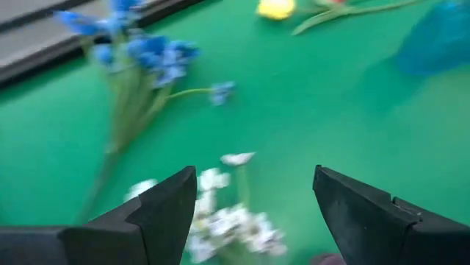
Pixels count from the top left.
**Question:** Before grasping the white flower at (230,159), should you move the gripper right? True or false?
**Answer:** false

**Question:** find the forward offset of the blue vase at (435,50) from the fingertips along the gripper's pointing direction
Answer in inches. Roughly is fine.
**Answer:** about 10 inches

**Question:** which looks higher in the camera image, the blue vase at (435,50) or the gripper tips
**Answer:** the blue vase at (435,50)

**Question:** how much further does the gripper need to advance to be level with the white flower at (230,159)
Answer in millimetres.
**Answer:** about 149 millimetres

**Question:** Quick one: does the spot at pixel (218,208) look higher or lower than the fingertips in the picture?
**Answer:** lower

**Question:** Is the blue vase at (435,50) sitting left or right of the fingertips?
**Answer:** right

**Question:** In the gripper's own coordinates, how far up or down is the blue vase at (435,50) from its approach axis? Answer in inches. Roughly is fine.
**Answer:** up 2 inches

